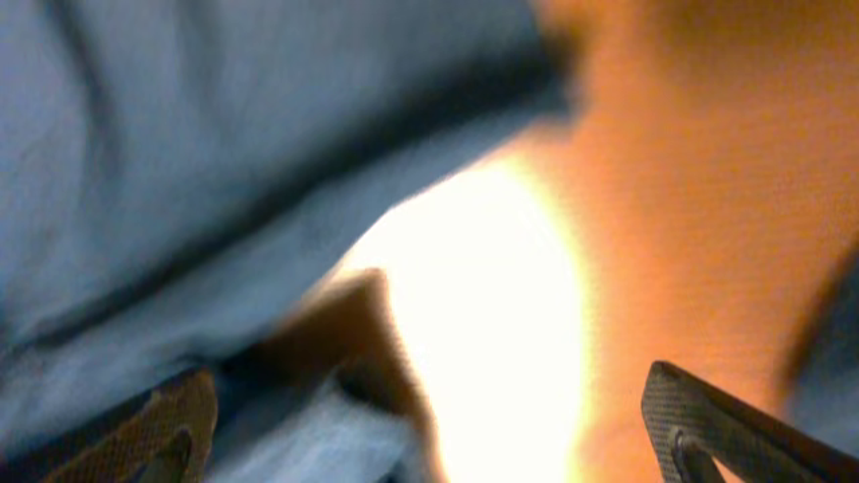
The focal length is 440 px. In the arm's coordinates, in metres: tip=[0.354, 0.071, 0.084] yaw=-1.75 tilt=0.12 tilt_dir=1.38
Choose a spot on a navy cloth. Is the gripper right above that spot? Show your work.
Navy cloth: pixel (224, 126)
Spot straight below the gripper: (454, 229)
Offset right in the picture: about -0.093 m
Offset up in the picture: about 0.039 m
Picture right, in the arm's axes = (cos(yaw), sin(yaw)) = (cos(-1.75), sin(-1.75)) = (-0.178, -0.984)
Picture up, in the arm's axes = (-sin(yaw), cos(yaw)) = (0.984, -0.178)
Move = offset right * picture right + offset up * picture up = -0.093 * (-0.178, -0.984) + 0.039 * (0.984, -0.178) = (0.055, 0.085) m
Goal = tip + move = (0.354, 0.071) + (0.055, 0.085) = (0.409, 0.156) m
Distance to move = sqrt(0.055^2 + 0.085^2) = 0.101 m
Lined up (within 0.02 m)? 0.101 >= 0.02, so no
